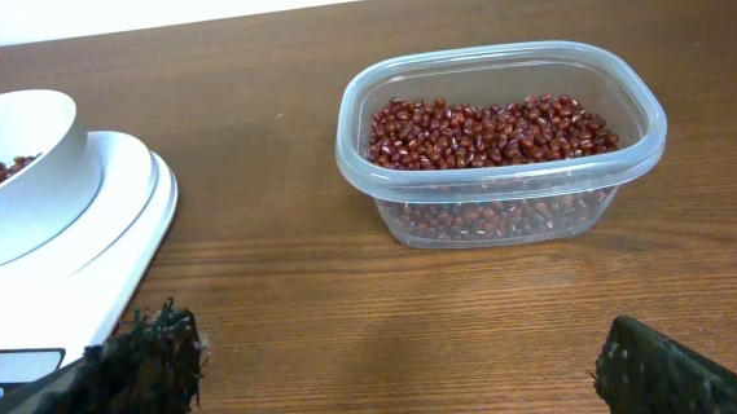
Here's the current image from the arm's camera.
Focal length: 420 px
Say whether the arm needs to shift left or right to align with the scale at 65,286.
Left.
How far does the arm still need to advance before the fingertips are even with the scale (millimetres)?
108 millimetres.
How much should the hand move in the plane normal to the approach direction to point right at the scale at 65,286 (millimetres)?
Left 185 millimetres, down 75 millimetres.
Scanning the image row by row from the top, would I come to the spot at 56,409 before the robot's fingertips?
No.
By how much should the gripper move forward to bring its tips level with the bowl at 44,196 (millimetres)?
119 millimetres.
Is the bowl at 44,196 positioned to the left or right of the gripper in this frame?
Left.
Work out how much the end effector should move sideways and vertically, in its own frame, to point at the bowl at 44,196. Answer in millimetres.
Left 188 millimetres, down 26 millimetres.
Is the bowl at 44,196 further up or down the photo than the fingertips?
Up.
